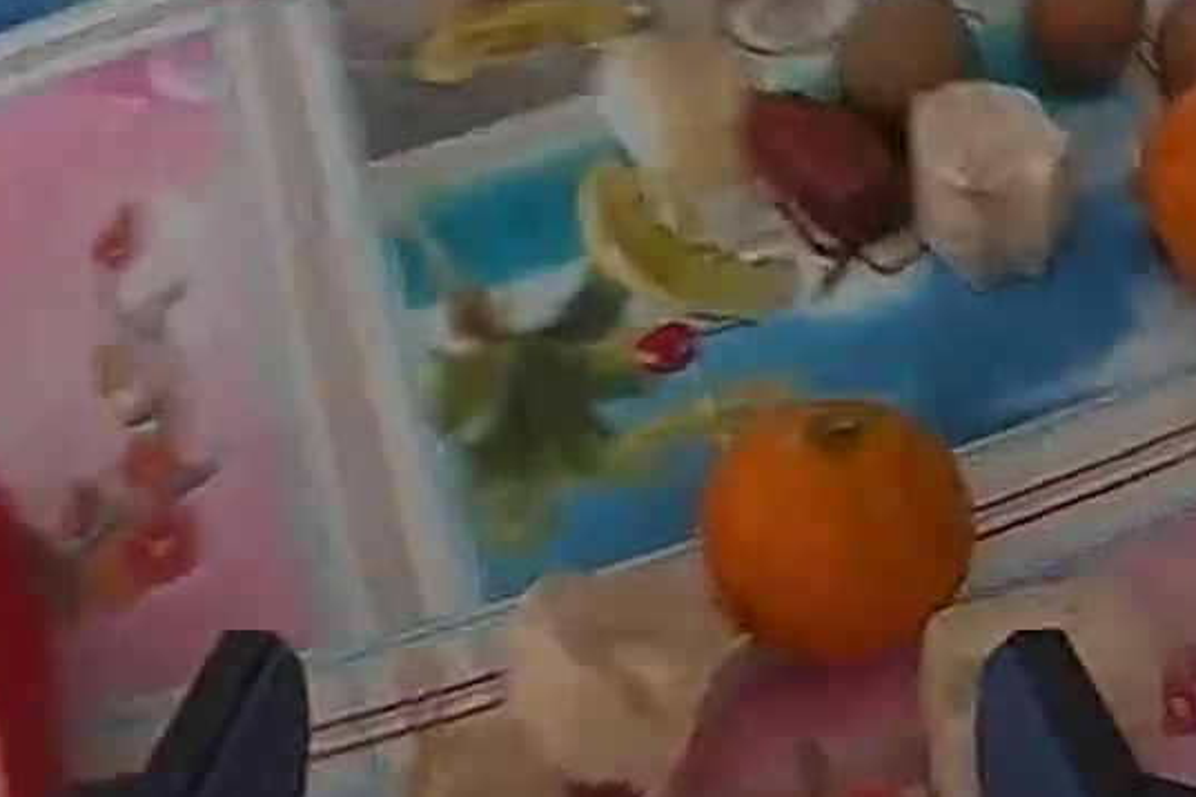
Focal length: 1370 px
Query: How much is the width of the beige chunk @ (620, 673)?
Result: I'd say 0.023 m.
